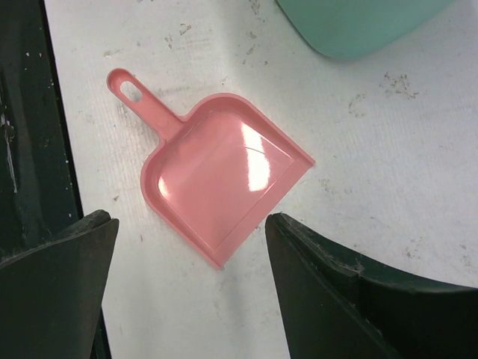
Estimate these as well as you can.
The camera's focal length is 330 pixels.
Counting only the direction the gripper points, the pink dustpan @ (225,164) is ahead of the jaw tips by 145 mm.
Counting only the direction the gripper points, the teal bin @ (346,28) is ahead of the jaw tips by 188 mm.
In the left-right direction, the teal bin @ (346,28) is displaced from the claw by 130 mm right.
With respect to the gripper tips, the lateral displacement of the pink dustpan @ (225,164) is 34 mm right.
